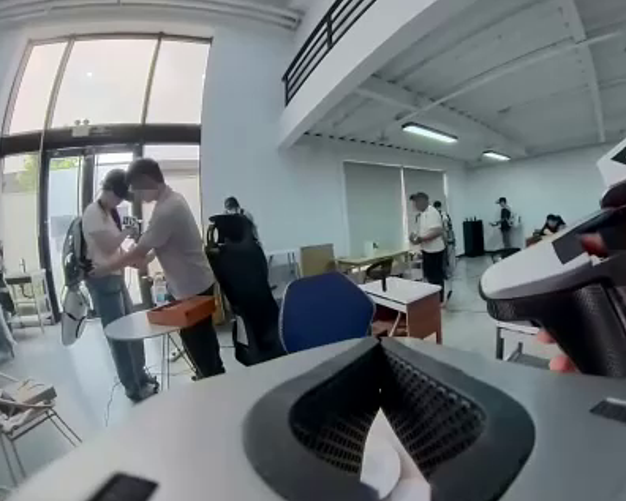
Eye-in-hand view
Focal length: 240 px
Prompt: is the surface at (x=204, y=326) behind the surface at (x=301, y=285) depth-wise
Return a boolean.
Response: true

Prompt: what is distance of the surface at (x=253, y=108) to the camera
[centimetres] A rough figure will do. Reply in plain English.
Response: Maybe 343 centimetres.

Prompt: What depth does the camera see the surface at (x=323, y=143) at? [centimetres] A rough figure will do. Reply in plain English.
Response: It's roughly 393 centimetres from the lens.

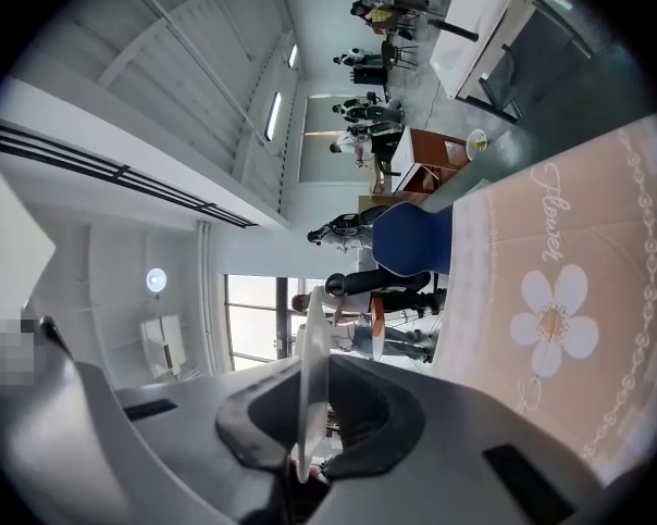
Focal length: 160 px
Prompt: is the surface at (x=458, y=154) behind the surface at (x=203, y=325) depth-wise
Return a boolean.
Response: false

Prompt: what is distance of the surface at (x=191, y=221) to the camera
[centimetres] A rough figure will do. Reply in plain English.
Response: Maybe 333 centimetres.

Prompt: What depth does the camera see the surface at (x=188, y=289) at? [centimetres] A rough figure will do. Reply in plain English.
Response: It's roughly 368 centimetres from the lens.

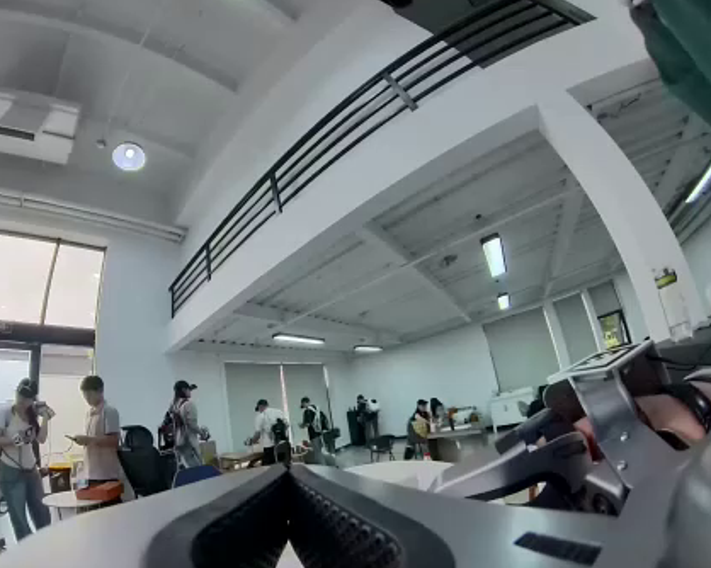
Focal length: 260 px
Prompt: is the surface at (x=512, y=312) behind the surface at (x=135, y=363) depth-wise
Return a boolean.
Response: true

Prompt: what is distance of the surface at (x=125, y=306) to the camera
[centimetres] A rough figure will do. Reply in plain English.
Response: Maybe 314 centimetres.

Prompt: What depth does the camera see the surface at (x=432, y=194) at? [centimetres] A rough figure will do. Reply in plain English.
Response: It's roughly 223 centimetres from the lens.

